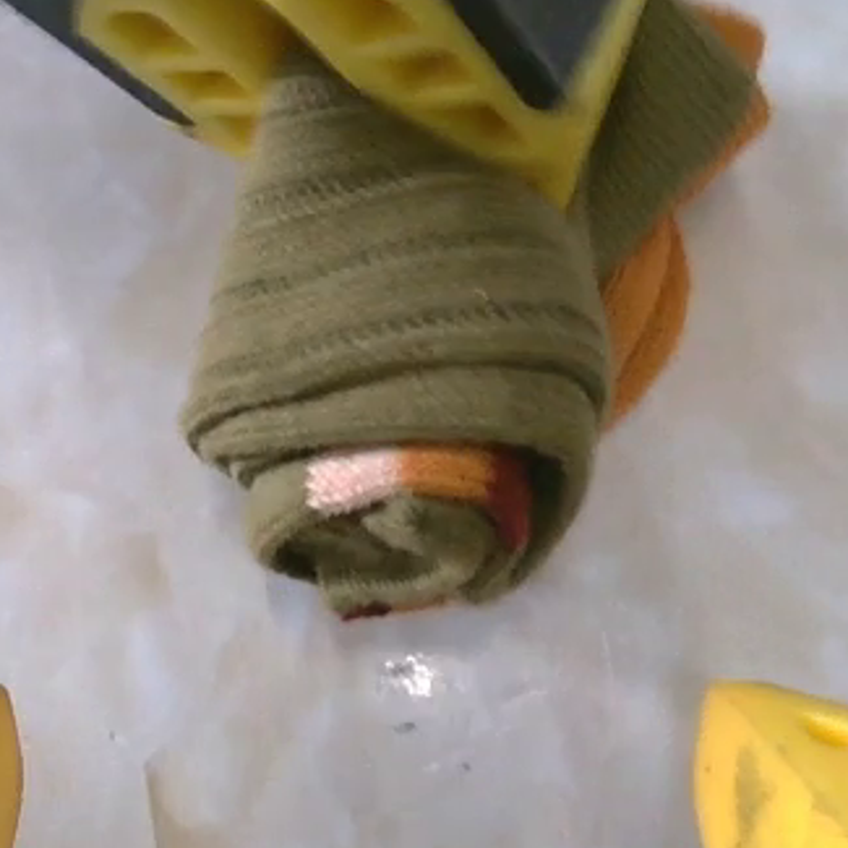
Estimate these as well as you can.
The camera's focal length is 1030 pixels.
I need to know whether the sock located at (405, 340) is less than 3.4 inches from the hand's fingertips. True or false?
True.
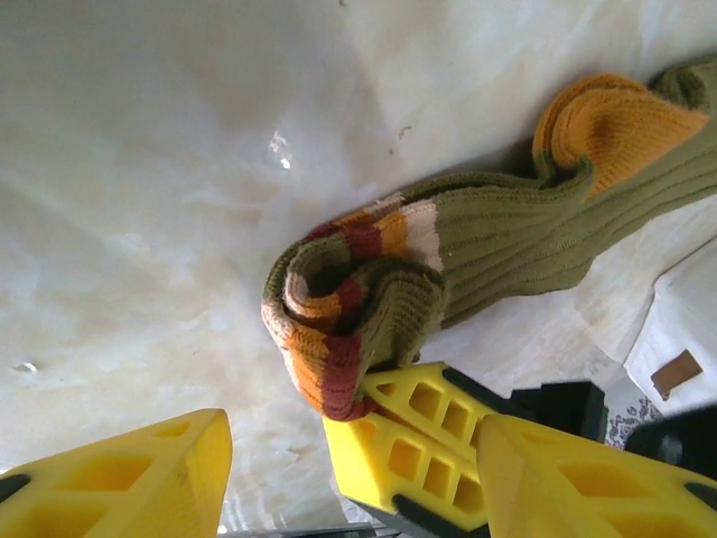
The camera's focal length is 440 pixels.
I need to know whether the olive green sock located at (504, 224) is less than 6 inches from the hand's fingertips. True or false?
True.
